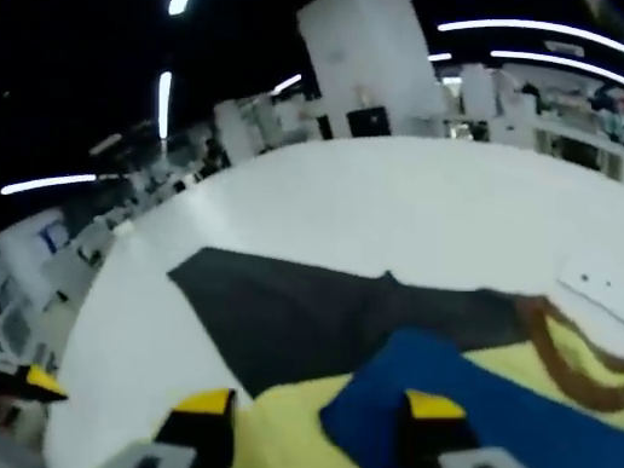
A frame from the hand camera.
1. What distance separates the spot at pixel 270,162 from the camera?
About 111.1 centimeters
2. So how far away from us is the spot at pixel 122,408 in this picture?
About 14.7 centimeters
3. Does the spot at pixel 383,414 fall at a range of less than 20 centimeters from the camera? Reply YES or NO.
YES
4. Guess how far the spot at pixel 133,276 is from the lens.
About 42.2 centimeters
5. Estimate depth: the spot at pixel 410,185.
About 42.9 centimeters
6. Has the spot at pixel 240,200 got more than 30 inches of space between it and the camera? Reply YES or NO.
NO
